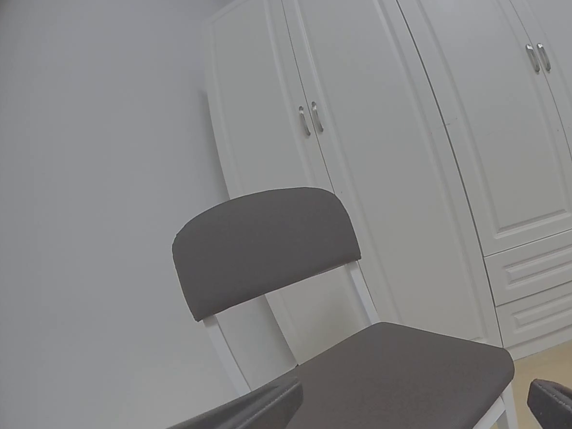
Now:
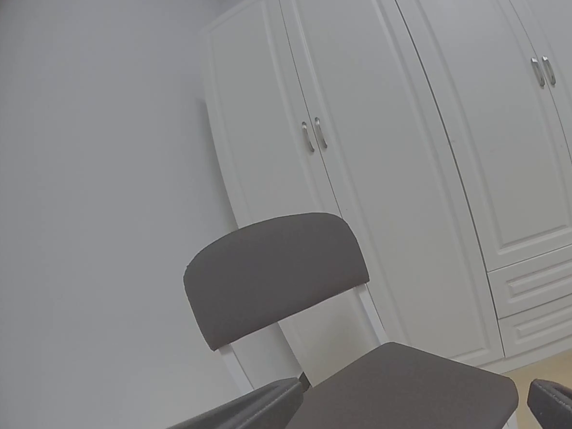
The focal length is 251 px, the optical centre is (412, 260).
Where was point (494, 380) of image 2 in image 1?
[488, 351]
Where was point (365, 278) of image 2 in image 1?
[356, 255]
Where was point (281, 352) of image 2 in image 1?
[275, 341]
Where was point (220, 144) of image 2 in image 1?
[218, 130]
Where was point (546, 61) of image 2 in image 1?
[541, 48]
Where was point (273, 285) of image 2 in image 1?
[261, 257]
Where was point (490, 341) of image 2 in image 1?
[487, 330]
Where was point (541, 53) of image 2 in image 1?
[536, 41]
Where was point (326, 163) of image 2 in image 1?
[322, 146]
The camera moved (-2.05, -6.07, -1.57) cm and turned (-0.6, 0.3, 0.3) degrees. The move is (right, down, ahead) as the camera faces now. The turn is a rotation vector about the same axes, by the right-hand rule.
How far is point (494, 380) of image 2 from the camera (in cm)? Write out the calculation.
Match in image 1: (488, 351)
Lens distortion: too large to triangulate
Depth ~ 36.4 cm
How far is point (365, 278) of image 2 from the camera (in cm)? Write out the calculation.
Match in image 1: (356, 255)
Lens distortion: small
With the camera's turn undone = (356, 255) rotated by (0.6, -0.3, -0.3) degrees = (355, 253)
Shift in y = 253 - 278 = -25 px
Pixels from centre = 253 - 260 = -7 px
Depth = (focal length * move down - pixels from centre * move ahead) / shift = (251 * (-6.07) - (-7) * (-1.57)) / (-25) = (-1523.57 - 10.99) / (-25) = -1534.56 / (-25) = 61.4 cm
